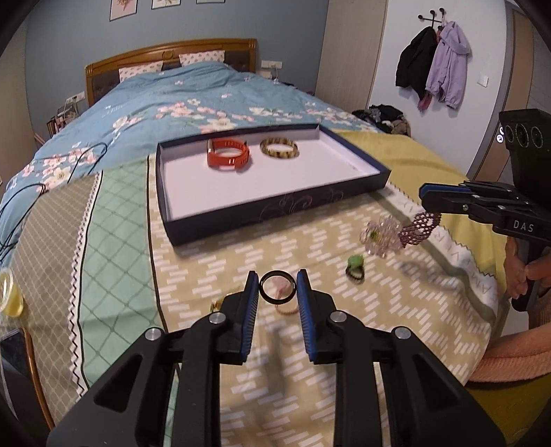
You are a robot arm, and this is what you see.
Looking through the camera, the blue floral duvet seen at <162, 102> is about 69 cm away.
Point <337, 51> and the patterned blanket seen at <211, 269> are 267 cm apart.
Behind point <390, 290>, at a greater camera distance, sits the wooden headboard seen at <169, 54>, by 120 cm.
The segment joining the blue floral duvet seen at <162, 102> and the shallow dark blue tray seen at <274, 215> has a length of 82 cm.
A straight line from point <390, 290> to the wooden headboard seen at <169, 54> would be 234 cm long.
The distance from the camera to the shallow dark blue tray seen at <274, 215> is 22 cm.
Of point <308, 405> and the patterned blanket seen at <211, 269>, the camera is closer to point <308, 405>.
